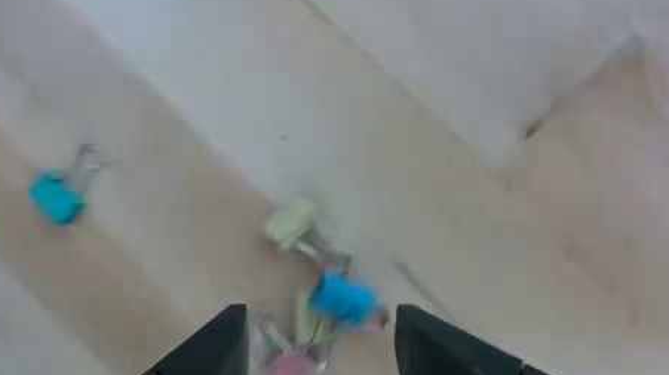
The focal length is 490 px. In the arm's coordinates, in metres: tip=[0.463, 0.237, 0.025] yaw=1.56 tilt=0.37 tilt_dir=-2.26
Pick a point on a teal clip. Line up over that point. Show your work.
Teal clip: pixel (51, 197)
Spot straight below the gripper: (346, 307)
Gap right in the image ≈ -0.090 m
Gap up in the image ≈ 0.028 m
Image right, in the arm's axes = (cos(yaw), sin(yaw)) = (cos(1.56), sin(1.56)) = (0.011, 1.000)
Image up, in the arm's axes = (-sin(yaw), cos(yaw)) = (-1.000, 0.011)
Move = gap right × image right + gap up × image up = -0.090 × (0.011, 1.000) + 0.028 × (-1.000, 0.011) = (-0.029, -0.090) m
Target = tip + move = (0.463, 0.237) + (-0.029, -0.090) = (0.434, 0.147) m
Length of the move = √((-0.029)² + (-0.090)²) = 0.095 m
Lined up before the move (within 0.02 m)? 0.095 ≥ 0.02, so no
